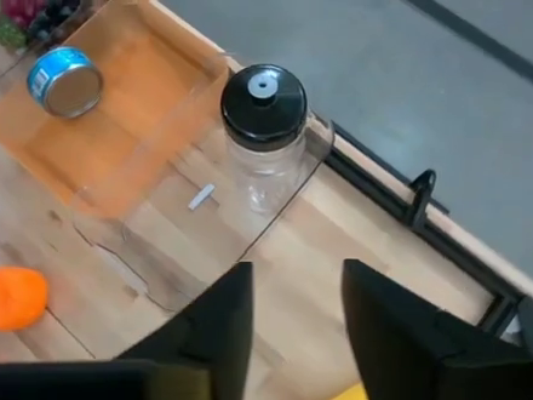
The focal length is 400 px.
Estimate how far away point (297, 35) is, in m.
1.582
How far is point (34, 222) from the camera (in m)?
0.495
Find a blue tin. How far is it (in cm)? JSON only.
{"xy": [63, 79], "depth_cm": 46.0}
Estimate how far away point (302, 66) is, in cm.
154.8
